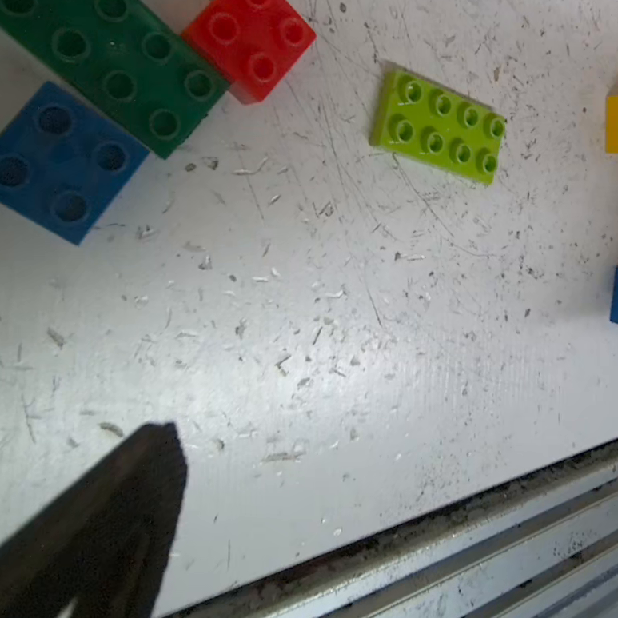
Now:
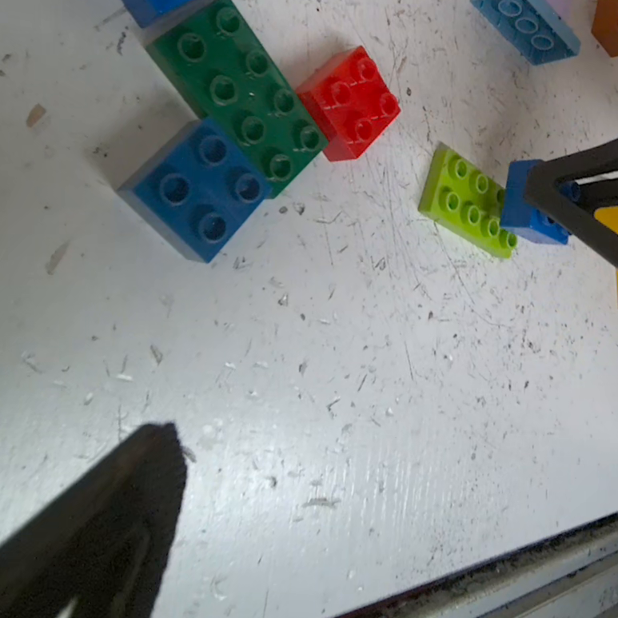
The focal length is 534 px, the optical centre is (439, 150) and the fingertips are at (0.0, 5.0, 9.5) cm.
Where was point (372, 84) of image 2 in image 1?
[269, 9]
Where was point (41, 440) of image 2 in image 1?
out of view
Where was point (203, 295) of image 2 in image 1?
[102, 271]
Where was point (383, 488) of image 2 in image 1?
[355, 434]
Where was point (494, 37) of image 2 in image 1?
out of view
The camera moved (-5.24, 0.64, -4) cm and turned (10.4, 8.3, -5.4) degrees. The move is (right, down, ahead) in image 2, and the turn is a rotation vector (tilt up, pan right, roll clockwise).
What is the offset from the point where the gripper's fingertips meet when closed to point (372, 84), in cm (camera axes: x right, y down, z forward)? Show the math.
Match in image 1: (269, 9)
Lens distortion: small
Without the rotation = (269, 9) rotated by (-10.4, -8.3, 5.4) degrees = (197, 85)
Disparity in x = 197 - 372 = -175 px
Pixels from centre = 197 - 439 = -242 px
Depth = (focal length · move right - pixels from centre · move ahead) / disparity = (534 · (-5.24) - (-242) · (-4)) / (-175) = (-2798.16 - 968) / (-175) = -3766.16 / (-175) = 21.5 cm
Right of the camera ≈ -2.7 cm
Down from the camera ≈ -2.5 cm
Offset = (right, down, depth) - fingertips = (-2.7, -2.5, 21.5) - (0.0, 5.0, 9.5) = (-2.7, -7.5, 12.0) cm
Between the fingers? no
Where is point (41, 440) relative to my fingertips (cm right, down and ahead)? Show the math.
Match in image 1: out of view, so can't triangulate
Depth ≈ 15.1 cm
Right of the camera ≈ -11.3 cm
Down from the camera ≈ 7.7 cm
Offset = (right, down, depth) - fingertips = (-11.3, 7.7, 15.1) - (0.0, 5.0, 9.5) = (-11.3, 2.7, 5.6) cm
Between the fingers? no
